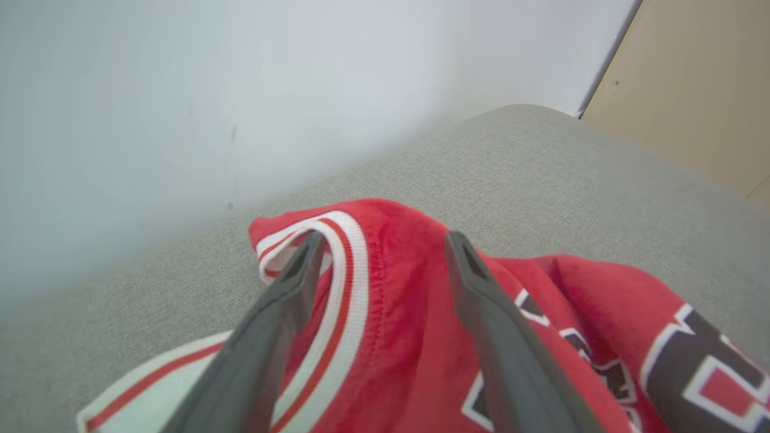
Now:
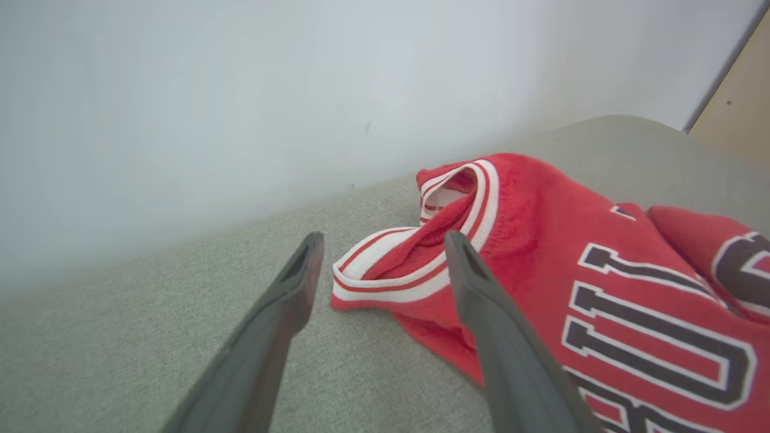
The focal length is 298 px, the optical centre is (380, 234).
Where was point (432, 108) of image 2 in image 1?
[316, 110]
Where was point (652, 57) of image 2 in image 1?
[547, 47]
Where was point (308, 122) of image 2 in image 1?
[140, 138]
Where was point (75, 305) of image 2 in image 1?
out of view
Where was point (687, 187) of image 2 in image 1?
[586, 187]
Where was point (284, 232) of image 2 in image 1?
[77, 319]
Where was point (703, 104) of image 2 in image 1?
[594, 91]
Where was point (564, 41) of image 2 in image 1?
[459, 30]
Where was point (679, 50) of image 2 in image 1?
[572, 40]
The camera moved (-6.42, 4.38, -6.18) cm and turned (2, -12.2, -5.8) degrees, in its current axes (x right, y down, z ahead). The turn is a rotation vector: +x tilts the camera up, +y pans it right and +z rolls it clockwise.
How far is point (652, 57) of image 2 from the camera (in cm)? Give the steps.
In image 1: (547, 47)
Lens distortion: too large to triangulate
Depth ~ 60.9 cm
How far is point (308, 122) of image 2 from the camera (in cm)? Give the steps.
In image 1: (140, 138)
Lens distortion: too large to triangulate
Depth ~ 38.3 cm
